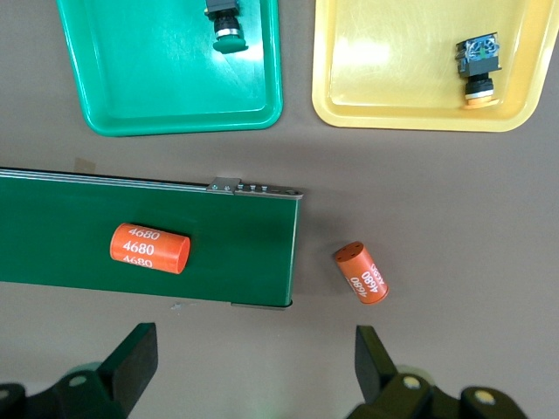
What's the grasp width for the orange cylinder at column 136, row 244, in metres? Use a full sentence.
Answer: To fit around the orange cylinder at column 136, row 244, the fingers should spread 0.046 metres.
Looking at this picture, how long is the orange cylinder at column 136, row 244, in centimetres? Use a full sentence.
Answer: The actual length of the orange cylinder at column 136, row 244 is close to 9.1 centimetres.
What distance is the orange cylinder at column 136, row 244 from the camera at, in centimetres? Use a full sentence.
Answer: Looking through the camera, the orange cylinder at column 136, row 244 is about 40.5 centimetres away.
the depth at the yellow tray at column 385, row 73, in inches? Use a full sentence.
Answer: The yellow tray at column 385, row 73 has a depth from the camera of 16.3 inches.
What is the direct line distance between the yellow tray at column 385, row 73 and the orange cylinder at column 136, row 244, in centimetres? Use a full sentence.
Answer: Going straight from the yellow tray at column 385, row 73 to the orange cylinder at column 136, row 244 covers 36.8 centimetres.
